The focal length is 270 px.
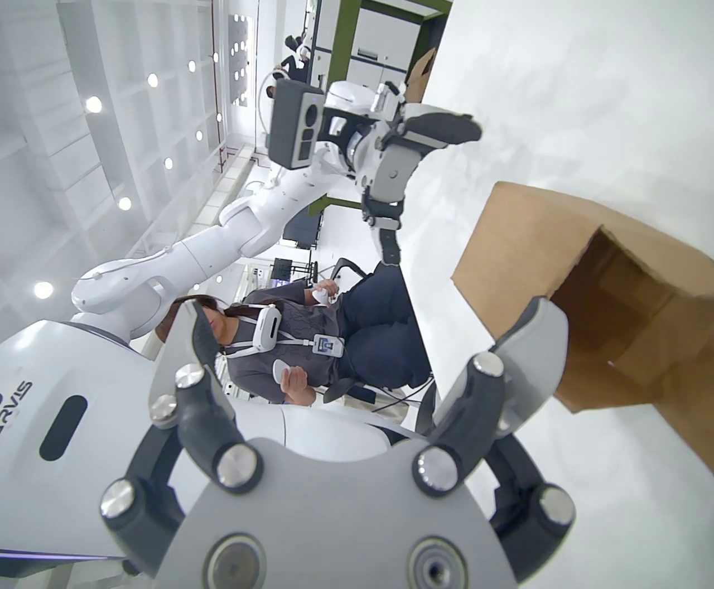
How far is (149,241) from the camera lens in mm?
4932

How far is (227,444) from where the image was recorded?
0.204ft

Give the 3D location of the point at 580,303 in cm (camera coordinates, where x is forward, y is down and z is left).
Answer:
(17.8, 1.4, -16.6)

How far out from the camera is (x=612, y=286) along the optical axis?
0.524ft

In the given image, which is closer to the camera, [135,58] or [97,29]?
[97,29]

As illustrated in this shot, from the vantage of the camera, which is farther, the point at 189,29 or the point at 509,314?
the point at 189,29

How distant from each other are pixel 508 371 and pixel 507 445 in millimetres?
22

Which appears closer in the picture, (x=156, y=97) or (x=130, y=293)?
(x=130, y=293)

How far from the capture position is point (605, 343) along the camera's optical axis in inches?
6.31

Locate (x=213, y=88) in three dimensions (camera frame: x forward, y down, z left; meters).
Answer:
(5.862, -4.449, 3.052)

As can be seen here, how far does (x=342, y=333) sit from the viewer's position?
0.983 metres

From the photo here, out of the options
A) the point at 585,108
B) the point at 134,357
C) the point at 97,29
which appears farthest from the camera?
the point at 97,29

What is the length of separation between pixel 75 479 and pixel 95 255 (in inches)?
206.33

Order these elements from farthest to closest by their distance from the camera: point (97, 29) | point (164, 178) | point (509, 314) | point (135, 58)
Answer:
point (164, 178), point (135, 58), point (97, 29), point (509, 314)

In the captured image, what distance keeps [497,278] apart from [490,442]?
0.409 ft

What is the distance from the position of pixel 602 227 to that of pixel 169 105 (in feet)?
22.122

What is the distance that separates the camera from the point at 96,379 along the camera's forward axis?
31.2 cm

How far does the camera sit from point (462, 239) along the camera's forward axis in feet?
1.126

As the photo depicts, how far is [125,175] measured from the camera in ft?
14.167

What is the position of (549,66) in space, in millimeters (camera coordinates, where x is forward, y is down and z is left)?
(215, -193, -181)

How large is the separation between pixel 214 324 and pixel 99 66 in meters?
5.111

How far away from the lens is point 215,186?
6.258 metres

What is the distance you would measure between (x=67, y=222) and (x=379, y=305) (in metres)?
5.018
